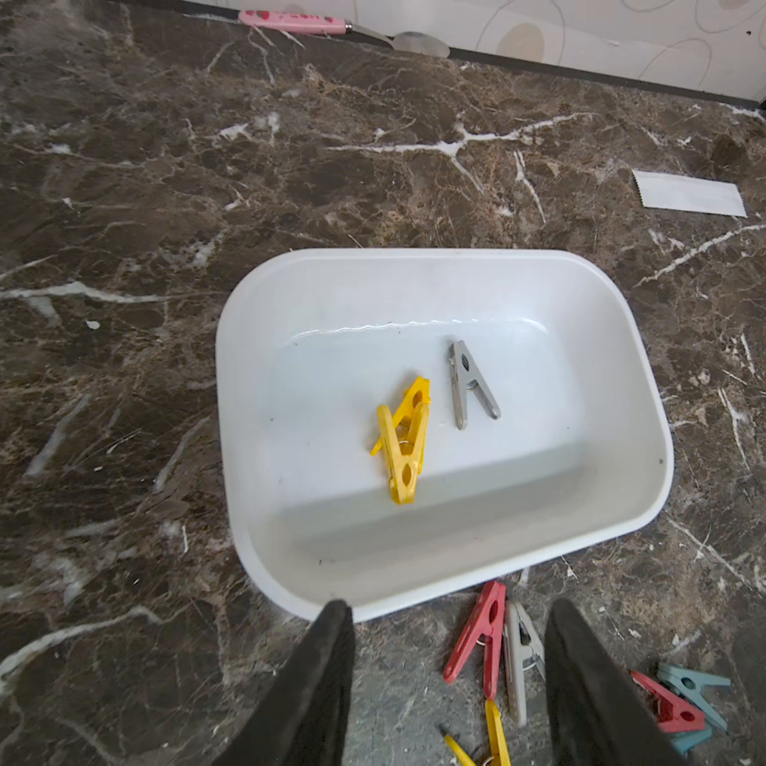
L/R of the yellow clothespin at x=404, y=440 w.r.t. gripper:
left
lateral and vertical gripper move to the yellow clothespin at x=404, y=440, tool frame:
left 25 mm, down 57 mm
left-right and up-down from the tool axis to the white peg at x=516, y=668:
right 39 mm, down 156 mm
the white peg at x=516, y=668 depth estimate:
243 mm
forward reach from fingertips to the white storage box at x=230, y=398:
99 mm
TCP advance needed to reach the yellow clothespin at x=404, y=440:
152 mm
